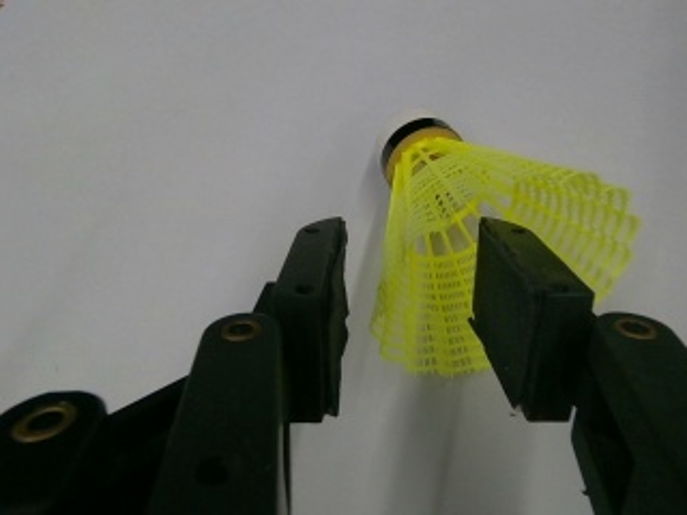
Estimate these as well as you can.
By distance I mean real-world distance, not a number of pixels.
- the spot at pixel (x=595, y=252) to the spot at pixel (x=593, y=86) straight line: 7.7 cm
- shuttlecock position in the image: (x=441, y=202)
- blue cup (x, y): not visible
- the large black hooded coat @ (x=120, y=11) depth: large black hooded coat not found
